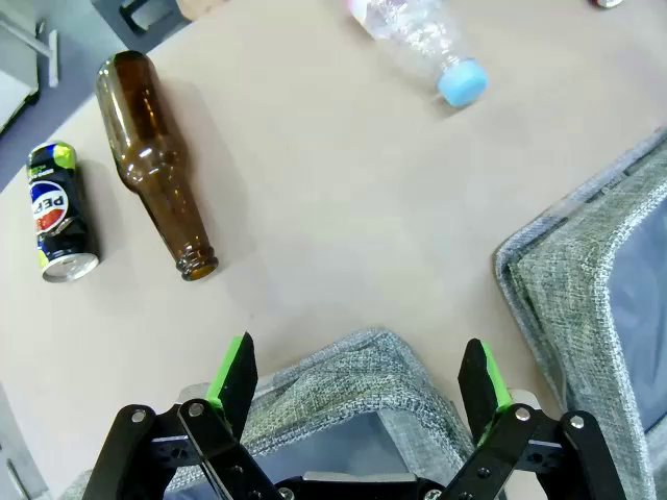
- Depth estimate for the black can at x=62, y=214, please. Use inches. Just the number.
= 10
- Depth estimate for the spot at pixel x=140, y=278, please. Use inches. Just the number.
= 11
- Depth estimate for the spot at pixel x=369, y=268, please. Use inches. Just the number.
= 10
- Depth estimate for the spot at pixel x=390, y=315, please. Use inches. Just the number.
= 9
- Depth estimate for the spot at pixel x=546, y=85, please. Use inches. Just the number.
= 9
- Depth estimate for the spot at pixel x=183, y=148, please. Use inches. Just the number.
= 11
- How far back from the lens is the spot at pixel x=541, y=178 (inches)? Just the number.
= 9
